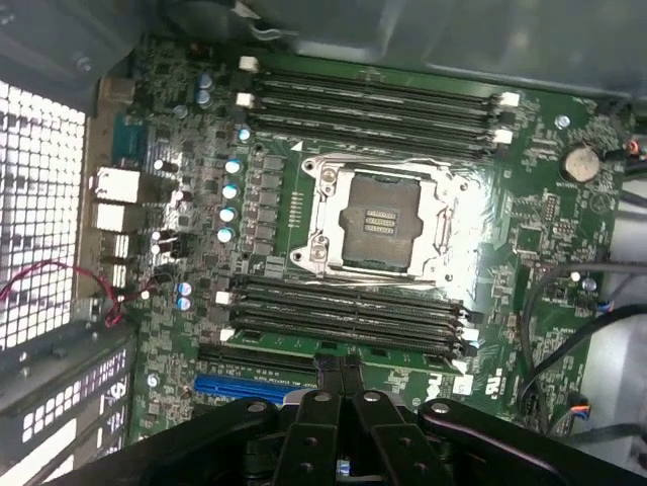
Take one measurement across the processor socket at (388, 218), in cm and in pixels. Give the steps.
Physical size ≈ 8.4 cm
Edge pixels: (312, 214), (451, 222)
Apparent size = √((451 - 312)² + (222 - 214)²) = 139 px
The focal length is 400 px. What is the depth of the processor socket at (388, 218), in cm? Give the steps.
Depth = focal length × physical size / apparent size = 400 × 8.4 / 139 = 24.2 cm
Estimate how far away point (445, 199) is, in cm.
23.8
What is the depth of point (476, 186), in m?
0.241
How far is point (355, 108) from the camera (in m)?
0.238
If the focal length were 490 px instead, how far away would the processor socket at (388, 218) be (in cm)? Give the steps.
Depth = focal length × physical size / apparent size = 490 × 8.4 / 139 = 29.6 cm
